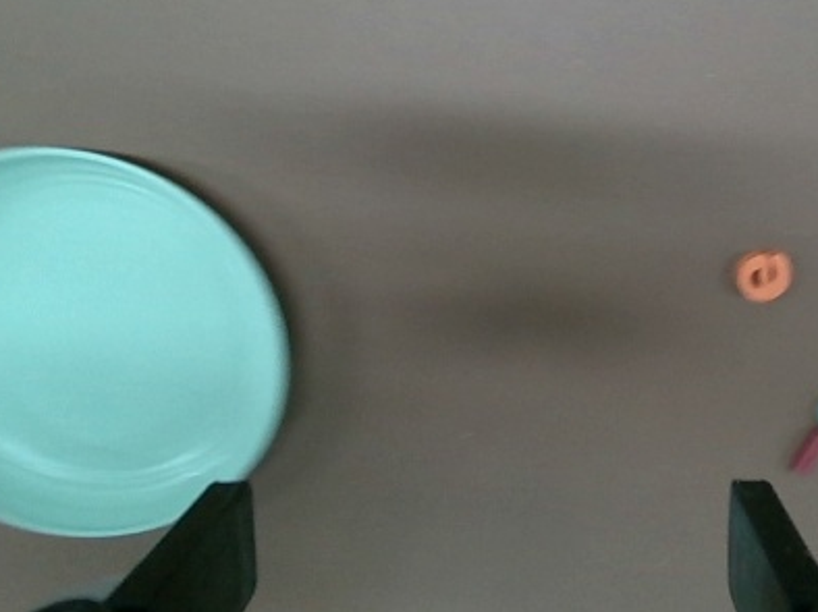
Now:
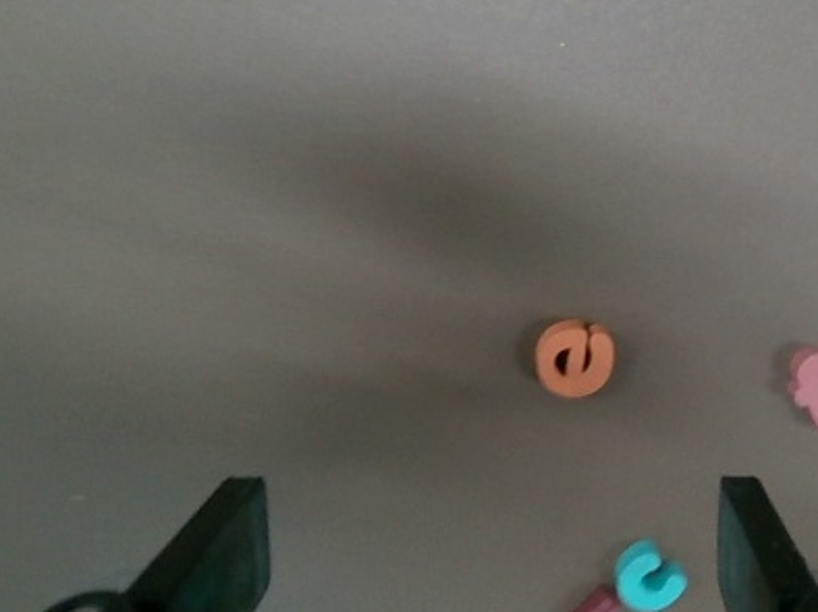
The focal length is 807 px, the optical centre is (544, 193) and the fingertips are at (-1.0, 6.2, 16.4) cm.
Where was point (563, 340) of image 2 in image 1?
[752, 264]
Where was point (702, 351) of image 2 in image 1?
out of view
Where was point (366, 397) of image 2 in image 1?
[629, 329]
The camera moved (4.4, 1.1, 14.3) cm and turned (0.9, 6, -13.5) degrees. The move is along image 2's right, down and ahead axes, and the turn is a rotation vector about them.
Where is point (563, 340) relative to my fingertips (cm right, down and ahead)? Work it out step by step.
Match in image 1: (752, 264)
Lens distortion: small
Without the rotation = (752, 264) rotated by (-0.9, -6, 13.5) degrees = (642, 311)
Shift in x = 642 - 563 = 79 px
Pixels from centre = 642 - 544 = 98 px
Depth = (focal length * move right - pixels from centre * move ahead) / shift = (807 * 4.4 - 98 * 14.3) / 79 = (3550.8 - 1401.4) / 79 = 2149.4 / 79 = 27.2 cm
Right of the camera = (x - centre x) * depth / focal length = (563 - 544) * 27.2 / 807 = 0.6 cm
Down from the camera = (y - centre y) * depth / focal length = (340 - 193) * 27.2 / 807 = 5.0 cm
Offset = (right, down, depth) - fingertips = (0.6, 5.0, 27.2) - (-1.0, 6.2, 16.4) = (1.6, -1.2, 10.8) cm
Would the fingertips close on that exact spot? no
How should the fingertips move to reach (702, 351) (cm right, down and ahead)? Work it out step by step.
Match in image 1: out of view, so can't triangulate
Estimated depth ≈ 28.1 cm
Right of the camera = (x - centre x) * depth / focal length = (702 - 544) * 28.1 / 807 = 5.5 cm
Down from the camera = (y - centre y) * depth / focal length = (351 - 193) * 28.1 / 807 = 5.5 cm
Offset = (right, down, depth) - fingertips = (5.5, 5.5, 28.1) - (-1.0, 6.2, 16.4) = (6.5, -0.7, 11.7) cm
Would the fingertips close on that exact spot? no
